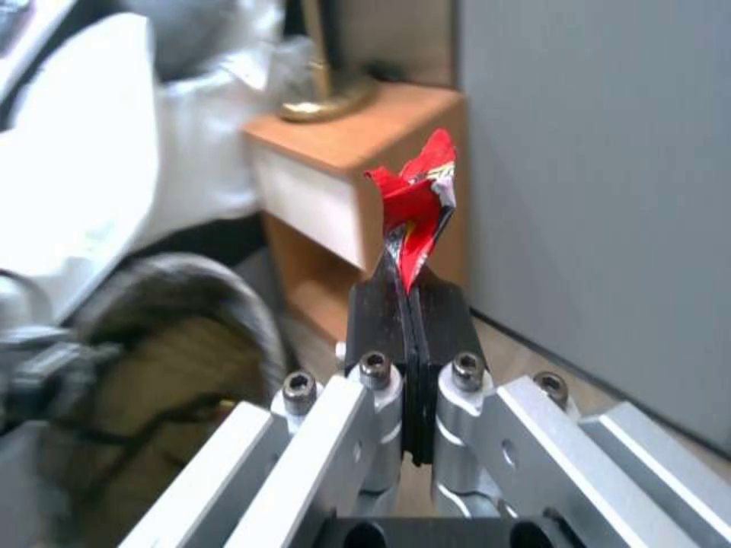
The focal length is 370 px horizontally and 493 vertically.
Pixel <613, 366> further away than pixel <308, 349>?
no

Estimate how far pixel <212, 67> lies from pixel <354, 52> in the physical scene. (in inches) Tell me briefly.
It's about 14 in.

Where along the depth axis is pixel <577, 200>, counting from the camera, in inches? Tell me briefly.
The depth is 26 in.

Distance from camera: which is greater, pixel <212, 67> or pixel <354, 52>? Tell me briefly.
Pixel <354, 52>, by depth.

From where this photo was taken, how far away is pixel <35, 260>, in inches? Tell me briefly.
23 in, roughly.

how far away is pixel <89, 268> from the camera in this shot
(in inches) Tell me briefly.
The depth is 25 in.

